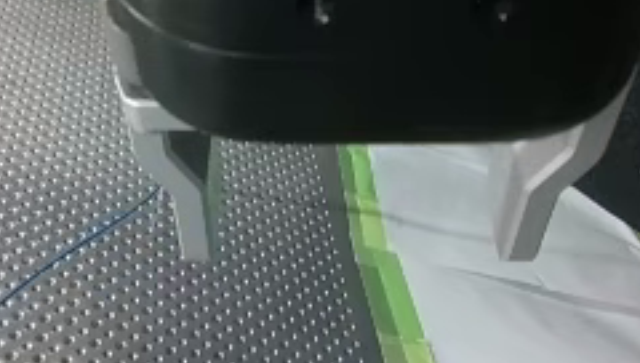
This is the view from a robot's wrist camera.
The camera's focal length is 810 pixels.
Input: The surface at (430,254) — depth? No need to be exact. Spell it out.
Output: eighty-eight centimetres
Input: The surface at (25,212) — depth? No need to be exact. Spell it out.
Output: seventy-two centimetres
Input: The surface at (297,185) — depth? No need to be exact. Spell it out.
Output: eighty-nine centimetres
